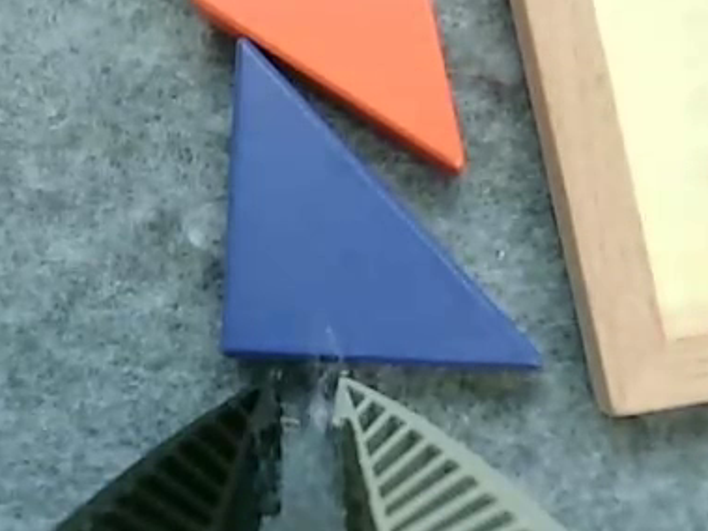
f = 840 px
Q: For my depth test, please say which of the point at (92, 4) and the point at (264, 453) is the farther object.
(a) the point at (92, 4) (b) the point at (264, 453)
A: a
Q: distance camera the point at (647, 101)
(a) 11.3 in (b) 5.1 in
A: b
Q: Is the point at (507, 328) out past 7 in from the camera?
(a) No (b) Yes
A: a
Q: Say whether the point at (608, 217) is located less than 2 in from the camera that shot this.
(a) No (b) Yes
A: a
